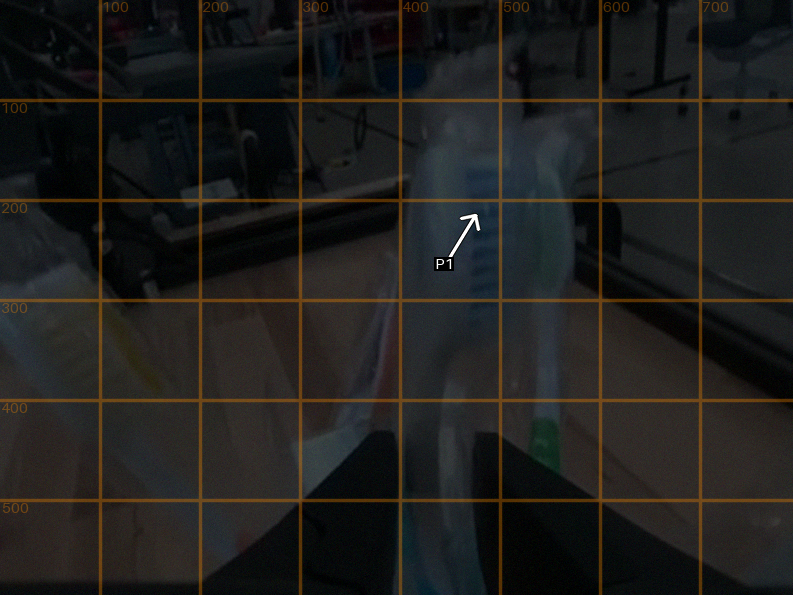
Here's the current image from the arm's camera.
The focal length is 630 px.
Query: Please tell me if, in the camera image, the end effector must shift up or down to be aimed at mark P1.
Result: Up.
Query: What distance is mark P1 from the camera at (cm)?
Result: About 9.4cm.
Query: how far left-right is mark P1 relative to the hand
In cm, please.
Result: Right by 0.5cm.
